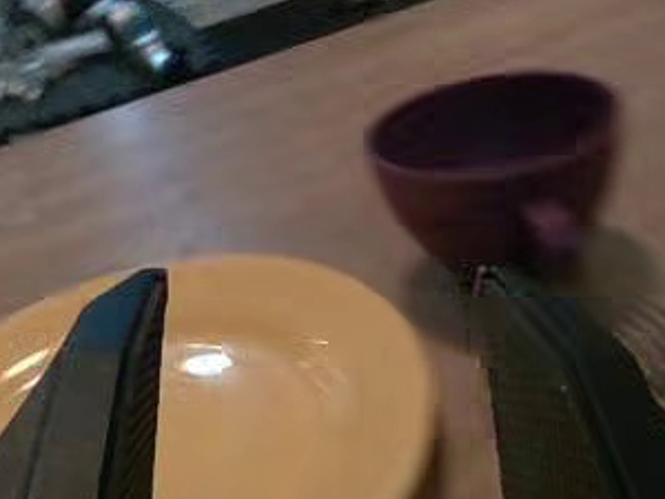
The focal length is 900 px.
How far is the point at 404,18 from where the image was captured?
2.305 ft

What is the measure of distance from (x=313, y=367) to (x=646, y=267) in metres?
0.12

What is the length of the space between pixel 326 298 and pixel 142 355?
0.24m

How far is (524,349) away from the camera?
0.09 metres

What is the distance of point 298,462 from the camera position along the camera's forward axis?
261mm

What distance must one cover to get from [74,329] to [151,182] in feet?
1.46

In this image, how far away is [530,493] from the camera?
9.2 centimetres

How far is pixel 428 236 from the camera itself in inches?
12.83

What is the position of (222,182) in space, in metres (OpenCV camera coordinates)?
(-0.062, -0.038, 0.494)

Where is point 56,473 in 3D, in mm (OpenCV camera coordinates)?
(-22, 18, 69)

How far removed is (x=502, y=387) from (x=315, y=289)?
227mm

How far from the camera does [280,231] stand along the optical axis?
1.386ft

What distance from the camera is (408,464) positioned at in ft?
0.81

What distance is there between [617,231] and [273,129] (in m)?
0.26

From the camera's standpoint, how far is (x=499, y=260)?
31.8 centimetres

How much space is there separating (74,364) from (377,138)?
0.28m

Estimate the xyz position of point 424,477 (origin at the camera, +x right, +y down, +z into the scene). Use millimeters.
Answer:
(24, 62, 253)

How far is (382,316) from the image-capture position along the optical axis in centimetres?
30.4
